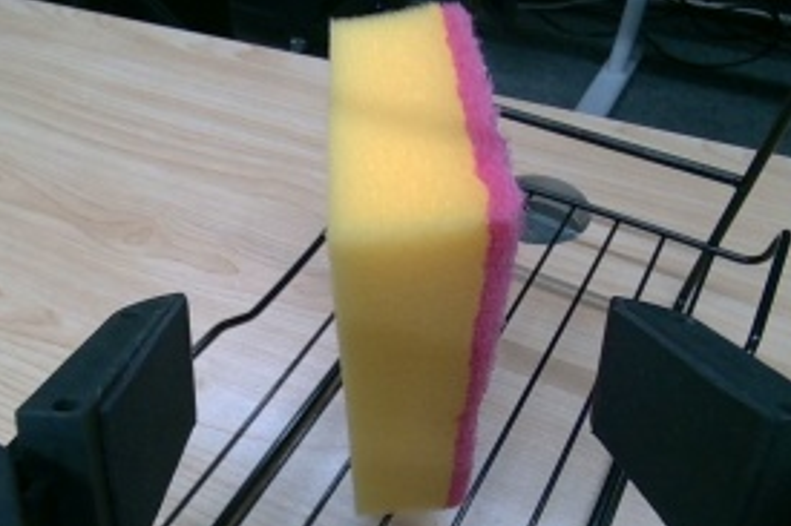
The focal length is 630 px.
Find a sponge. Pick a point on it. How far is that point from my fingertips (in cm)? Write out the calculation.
Where the fingertips would meet: at (393, 352), depth: about 11.2 cm
Sponge: at (412, 260), depth: about 9.7 cm
Ahead = object depth - fingertip depth = 9.7 - 11.2 = -1.5 cm
Right of the fingertips: about 0.2 cm
Down from the fingertips: about -1.5 cm
Distance = sqrt(ahead^2 + right^2 + down^2) = sqrt((-1.5)^2 + 0.2^2 + (-1.5)^2) = 2.1 cm
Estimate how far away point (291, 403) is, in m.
0.24
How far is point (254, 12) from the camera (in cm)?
116.1
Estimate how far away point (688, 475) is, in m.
0.08
